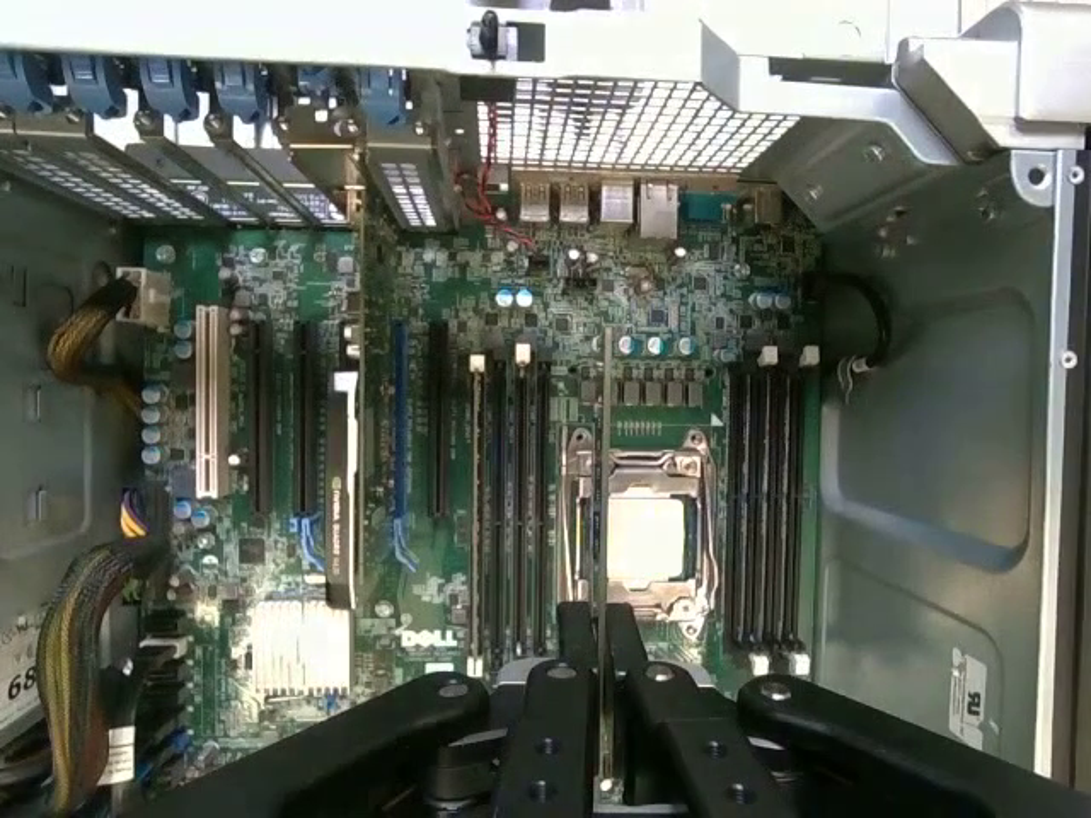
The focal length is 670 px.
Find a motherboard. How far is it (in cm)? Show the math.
Location: (418, 438)
Opposite edges: (171, 501), (816, 467)
Span in the image = √((816 − 171)² + (501 − 467)²) = 646 px
True span ≈ 30.7 cm
Depth = focal length × true span / span in the image = 670 × 30.7 / 646 = 31.8 cm
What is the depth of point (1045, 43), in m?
0.18
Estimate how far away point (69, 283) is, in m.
0.27
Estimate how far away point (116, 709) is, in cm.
26.9
